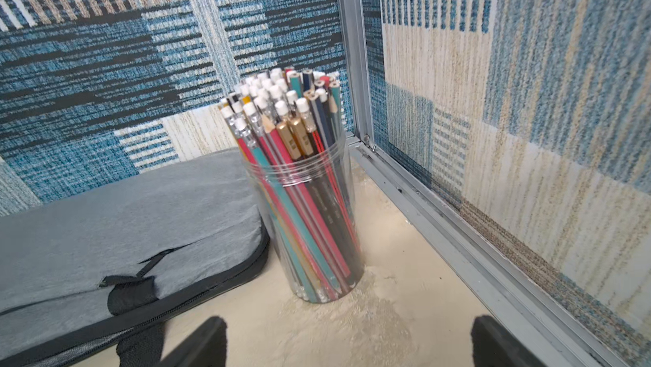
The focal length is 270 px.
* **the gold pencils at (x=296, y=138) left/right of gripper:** Left.
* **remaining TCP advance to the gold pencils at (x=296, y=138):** 0.11 m.
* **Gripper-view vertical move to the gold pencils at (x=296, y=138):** Up.
